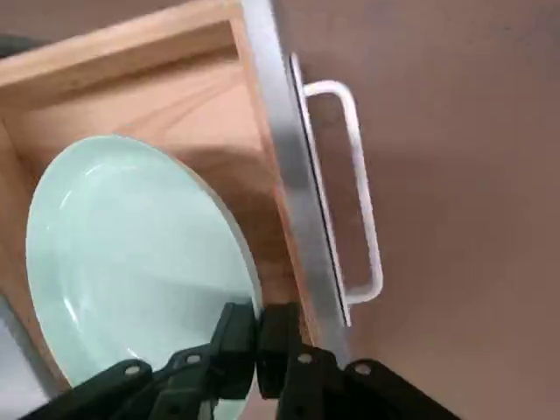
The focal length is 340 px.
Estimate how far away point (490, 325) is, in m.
0.55
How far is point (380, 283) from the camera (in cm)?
26.0
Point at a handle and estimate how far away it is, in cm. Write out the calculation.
Location: (359, 295)
Opposite edges: (322, 80), (367, 301)
Size in pixels = √((367 − 322)² + (301 − 80)²) = 226 px
Physical size ≈ 16.6 cm
Distance = focal length × physical size / size in pixels = 340 × 16.6 / 226 = 25.0 cm
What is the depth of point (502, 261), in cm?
50.9
